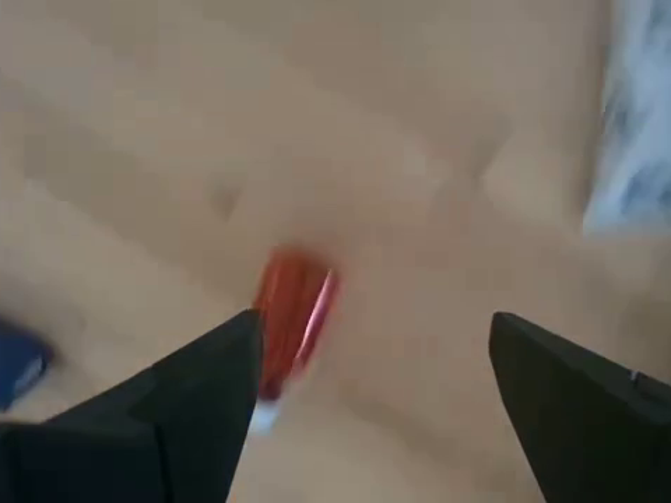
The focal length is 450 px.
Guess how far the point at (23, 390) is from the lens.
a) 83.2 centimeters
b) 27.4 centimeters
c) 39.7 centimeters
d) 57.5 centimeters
b
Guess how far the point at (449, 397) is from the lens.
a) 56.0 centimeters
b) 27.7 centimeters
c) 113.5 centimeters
b
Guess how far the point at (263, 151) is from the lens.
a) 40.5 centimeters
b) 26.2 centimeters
b
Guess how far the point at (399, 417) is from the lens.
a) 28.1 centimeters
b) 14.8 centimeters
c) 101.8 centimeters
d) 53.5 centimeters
a
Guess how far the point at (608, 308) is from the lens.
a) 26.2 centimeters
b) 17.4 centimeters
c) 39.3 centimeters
a
